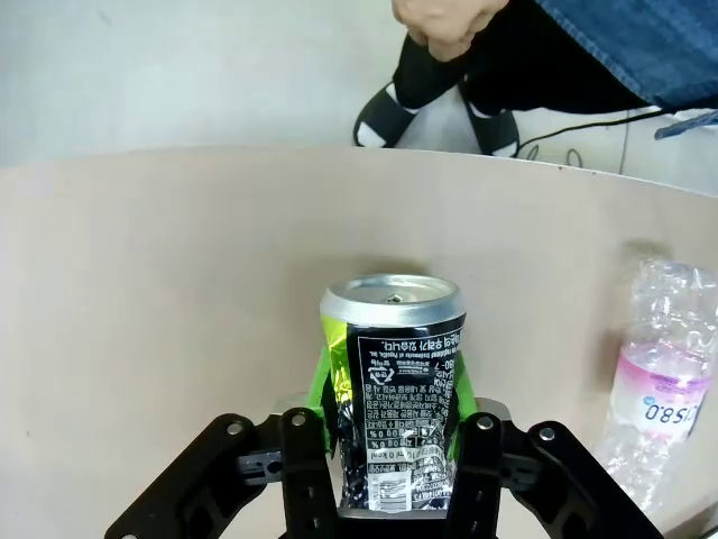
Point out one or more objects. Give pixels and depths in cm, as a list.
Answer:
- silver can [394,371]: 11.6 cm

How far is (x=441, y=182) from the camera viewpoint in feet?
0.518

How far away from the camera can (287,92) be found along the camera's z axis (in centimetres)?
75.8

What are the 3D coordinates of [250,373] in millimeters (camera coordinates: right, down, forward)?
(-49, 35, 162)

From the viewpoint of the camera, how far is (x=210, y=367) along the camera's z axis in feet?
0.523

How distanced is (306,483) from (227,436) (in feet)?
0.095

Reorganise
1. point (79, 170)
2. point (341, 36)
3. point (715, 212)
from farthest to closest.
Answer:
point (341, 36) > point (715, 212) > point (79, 170)

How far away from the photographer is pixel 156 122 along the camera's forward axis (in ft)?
2.420

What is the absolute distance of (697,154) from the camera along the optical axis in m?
0.826

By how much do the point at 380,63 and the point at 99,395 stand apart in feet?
2.697

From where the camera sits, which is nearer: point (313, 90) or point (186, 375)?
point (186, 375)

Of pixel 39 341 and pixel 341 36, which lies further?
pixel 341 36

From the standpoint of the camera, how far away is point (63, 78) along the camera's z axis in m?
0.667

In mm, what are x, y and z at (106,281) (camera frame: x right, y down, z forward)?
(-110, -4, 146)

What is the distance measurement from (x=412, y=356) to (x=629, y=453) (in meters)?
0.167

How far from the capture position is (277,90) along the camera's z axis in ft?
2.477

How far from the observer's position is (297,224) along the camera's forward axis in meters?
0.154

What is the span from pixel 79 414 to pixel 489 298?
0.659 ft
